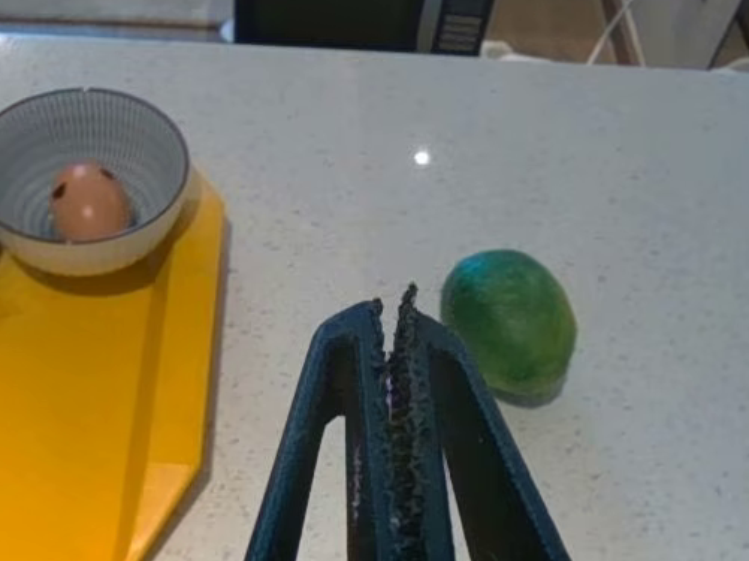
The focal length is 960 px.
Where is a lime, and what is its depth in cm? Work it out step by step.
Pixel: (510, 320)
Edge pixels: (467, 256), (561, 386)
Size in pixels = √((561 − 467)² + (386 − 256)²) = 160 px
Physical size ≈ 8.2 cm
Depth = focal length × physical size / size in pixels = 960 × 8.2 / 160 = 49.2 cm
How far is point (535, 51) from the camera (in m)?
2.108
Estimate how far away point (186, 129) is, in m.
0.618
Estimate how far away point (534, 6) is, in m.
2.215
